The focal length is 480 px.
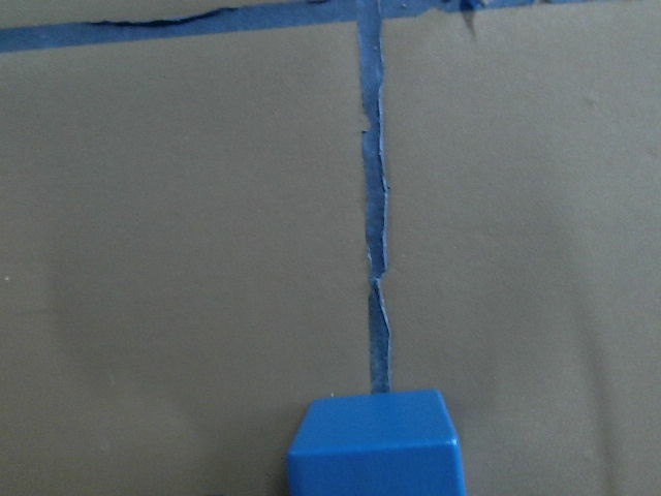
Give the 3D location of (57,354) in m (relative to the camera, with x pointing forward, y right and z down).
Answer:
(0.198, -0.114, 0.045)

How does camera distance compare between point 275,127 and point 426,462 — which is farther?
point 275,127

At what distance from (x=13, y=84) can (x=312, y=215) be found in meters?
0.139

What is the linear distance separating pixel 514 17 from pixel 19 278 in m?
0.224

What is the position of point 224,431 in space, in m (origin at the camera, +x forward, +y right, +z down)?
(0.191, -0.043, 0.074)

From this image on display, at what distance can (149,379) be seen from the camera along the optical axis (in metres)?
0.194

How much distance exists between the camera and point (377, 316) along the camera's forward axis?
0.185 meters

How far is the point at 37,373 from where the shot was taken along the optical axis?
19.9cm

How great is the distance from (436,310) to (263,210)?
78mm

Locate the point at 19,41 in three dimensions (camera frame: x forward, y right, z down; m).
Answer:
(0.200, -0.132, -0.086)

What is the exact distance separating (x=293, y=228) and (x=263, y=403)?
0.230 ft

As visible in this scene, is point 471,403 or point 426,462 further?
point 471,403

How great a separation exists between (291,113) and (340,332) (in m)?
0.088

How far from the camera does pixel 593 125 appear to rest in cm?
17.7

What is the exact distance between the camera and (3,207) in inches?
7.88

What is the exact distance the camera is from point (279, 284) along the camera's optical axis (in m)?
0.189

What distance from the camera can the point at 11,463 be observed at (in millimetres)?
200

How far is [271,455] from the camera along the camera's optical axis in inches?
7.43

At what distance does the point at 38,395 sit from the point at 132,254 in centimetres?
7.2

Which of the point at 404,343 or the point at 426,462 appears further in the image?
the point at 404,343

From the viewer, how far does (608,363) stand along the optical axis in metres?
0.176
